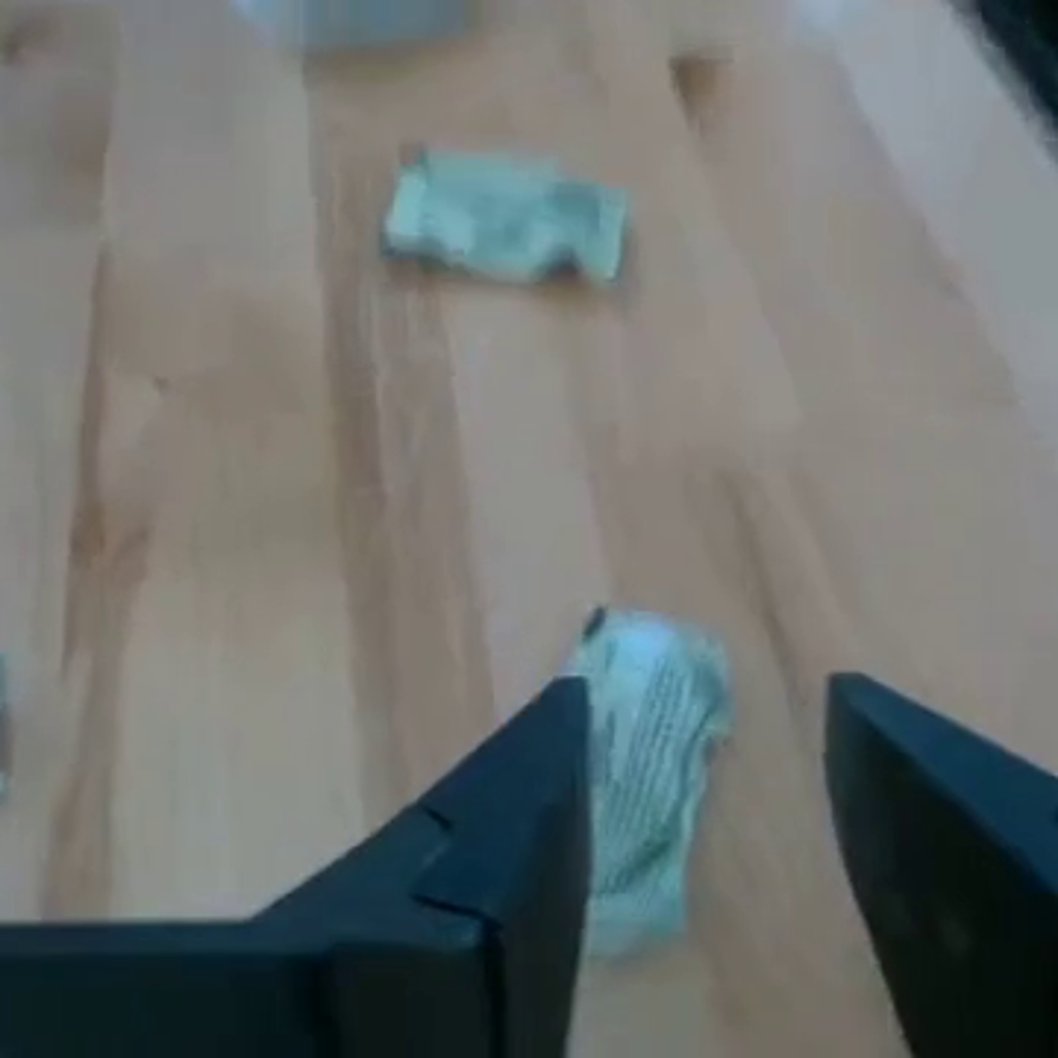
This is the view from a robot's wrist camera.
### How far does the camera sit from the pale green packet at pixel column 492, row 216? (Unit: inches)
8 in

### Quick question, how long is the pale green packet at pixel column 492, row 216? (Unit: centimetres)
5 cm

